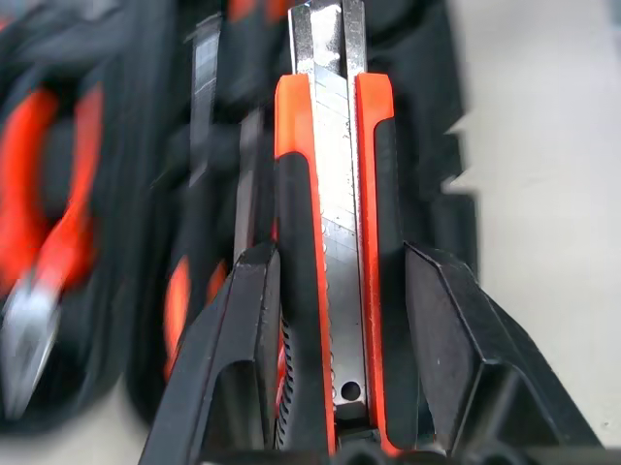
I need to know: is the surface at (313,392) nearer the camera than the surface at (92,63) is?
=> Yes.
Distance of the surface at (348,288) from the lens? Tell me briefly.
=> 4.2 in.
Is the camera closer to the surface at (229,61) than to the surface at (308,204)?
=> No.
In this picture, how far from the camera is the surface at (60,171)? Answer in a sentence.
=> The depth is 6.4 in.
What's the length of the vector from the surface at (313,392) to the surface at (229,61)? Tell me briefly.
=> About 5.7 in.
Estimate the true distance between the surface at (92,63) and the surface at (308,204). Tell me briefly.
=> 5.2 in or so.
